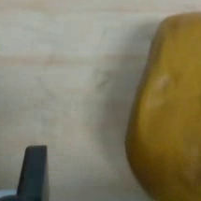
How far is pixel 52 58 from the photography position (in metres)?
0.264

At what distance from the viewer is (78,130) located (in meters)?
0.257

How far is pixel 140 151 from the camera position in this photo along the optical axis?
8.92 inches

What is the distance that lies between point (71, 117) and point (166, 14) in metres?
0.068

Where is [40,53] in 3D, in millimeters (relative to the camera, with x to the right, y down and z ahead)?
(-28, -22, 264)

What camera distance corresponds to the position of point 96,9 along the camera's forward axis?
0.271 meters

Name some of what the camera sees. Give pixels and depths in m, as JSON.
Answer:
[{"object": "yellow-brown potato", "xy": [195, 110], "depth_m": 0.221}]

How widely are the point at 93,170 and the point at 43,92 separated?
0.140 feet

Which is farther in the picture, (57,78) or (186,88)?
(57,78)

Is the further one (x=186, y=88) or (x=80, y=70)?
(x=80, y=70)

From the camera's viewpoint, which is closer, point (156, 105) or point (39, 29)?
point (156, 105)

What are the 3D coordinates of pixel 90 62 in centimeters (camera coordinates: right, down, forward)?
(-0.5, -1.8, 26.5)

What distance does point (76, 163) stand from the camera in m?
0.253

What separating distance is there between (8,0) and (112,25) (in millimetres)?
51

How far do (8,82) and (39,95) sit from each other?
0.015 m

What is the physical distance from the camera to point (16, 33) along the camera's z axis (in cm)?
26.6

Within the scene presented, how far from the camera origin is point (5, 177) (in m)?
0.249

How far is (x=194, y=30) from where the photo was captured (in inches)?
9.09
